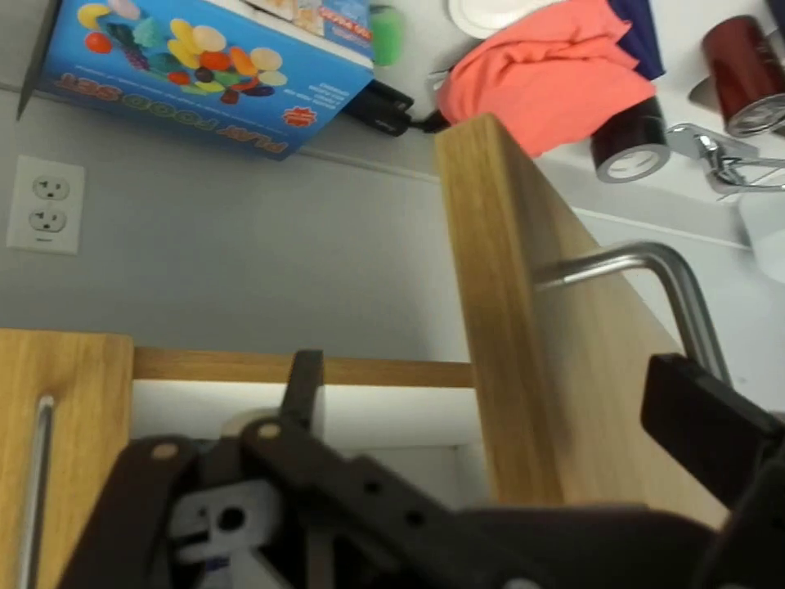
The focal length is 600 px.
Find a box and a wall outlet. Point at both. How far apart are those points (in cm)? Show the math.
Box: at (197, 66), depth ≈ 56.8 cm
Wall outlet: at (48, 181), depth ≈ 66.9 cm
Gap across the image ≈ 21.4 cm
Depth gap = 66.9 − 56.8 = 10.1 cm
Distance = √(gap across the image² + depth gap²) = √(21.4² + 10.1²) = 23.7 cm
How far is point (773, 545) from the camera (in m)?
0.079
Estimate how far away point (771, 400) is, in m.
1.245
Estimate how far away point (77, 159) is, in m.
0.694
